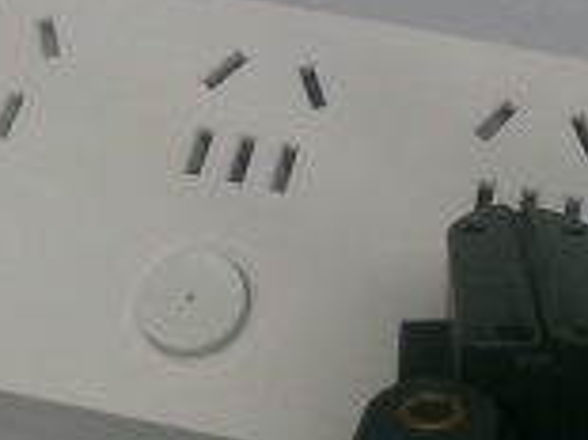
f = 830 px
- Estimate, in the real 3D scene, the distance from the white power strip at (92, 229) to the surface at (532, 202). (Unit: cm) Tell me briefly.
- Just about 6.2 cm.
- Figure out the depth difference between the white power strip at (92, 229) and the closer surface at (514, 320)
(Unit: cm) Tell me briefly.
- 4.4 cm more distance.
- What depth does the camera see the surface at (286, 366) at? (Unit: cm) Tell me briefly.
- Looks like 10.8 cm.
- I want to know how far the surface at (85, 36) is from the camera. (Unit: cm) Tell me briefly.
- Depth: 13.3 cm.
